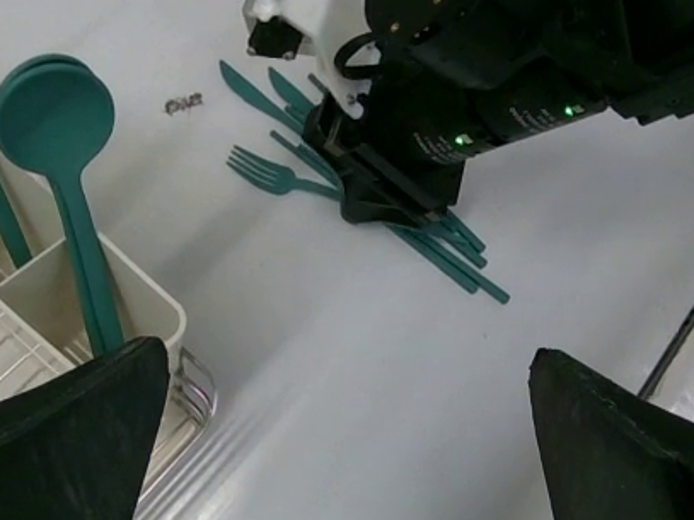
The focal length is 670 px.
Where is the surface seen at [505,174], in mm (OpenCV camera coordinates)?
(121, -65, 510)

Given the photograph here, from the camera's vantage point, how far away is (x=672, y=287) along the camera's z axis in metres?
0.493

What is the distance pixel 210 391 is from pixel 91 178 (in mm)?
172

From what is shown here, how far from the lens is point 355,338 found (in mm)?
452

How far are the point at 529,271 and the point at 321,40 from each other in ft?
0.803

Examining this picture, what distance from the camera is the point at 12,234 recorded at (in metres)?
0.295

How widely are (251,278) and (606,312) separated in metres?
0.256

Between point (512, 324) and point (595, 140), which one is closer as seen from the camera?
point (512, 324)

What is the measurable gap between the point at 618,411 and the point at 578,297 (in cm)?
40.4

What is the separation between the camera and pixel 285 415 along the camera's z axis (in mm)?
429

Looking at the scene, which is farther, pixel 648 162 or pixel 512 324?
pixel 648 162

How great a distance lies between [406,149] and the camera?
1.190 ft

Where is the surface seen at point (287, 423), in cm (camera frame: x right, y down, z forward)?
(-3.8, 10.5, 42.7)

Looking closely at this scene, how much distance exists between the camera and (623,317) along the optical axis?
480mm

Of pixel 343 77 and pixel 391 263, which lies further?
pixel 391 263

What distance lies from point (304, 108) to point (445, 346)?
207 mm

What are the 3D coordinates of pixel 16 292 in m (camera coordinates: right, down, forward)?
(-0.129, 0.013, 0.264)

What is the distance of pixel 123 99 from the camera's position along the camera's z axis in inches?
19.51

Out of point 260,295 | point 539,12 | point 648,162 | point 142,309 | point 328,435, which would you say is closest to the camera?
point 539,12

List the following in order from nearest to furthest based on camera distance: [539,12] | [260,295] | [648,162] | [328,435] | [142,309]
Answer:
[539,12], [142,309], [328,435], [260,295], [648,162]

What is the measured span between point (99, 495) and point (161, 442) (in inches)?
11.74

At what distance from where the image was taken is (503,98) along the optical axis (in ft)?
1.024

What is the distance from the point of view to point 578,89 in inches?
11.52
